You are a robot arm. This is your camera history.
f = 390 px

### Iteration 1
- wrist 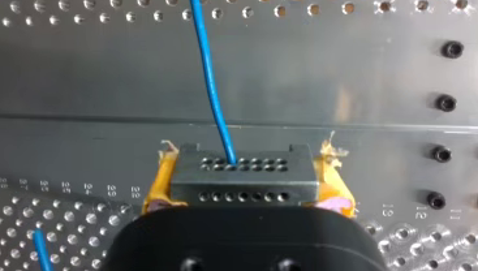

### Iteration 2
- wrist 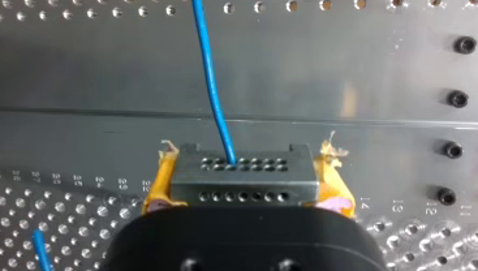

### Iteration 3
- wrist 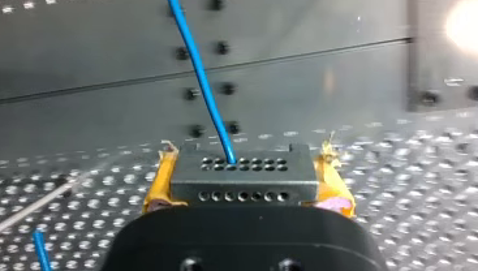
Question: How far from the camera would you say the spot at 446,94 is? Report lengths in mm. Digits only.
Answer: 286

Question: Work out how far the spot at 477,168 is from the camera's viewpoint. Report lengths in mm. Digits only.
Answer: 296

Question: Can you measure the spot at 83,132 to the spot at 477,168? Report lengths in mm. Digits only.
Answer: 329

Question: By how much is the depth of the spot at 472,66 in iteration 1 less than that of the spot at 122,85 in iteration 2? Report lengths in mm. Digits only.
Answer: 71

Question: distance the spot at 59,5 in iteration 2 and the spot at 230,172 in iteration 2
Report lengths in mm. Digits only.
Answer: 259

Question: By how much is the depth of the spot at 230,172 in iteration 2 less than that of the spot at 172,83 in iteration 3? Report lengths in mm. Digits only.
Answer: 216

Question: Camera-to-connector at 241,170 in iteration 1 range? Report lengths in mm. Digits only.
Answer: 115

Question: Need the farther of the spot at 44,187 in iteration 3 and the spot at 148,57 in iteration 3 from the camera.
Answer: spot at 44,187 in iteration 3

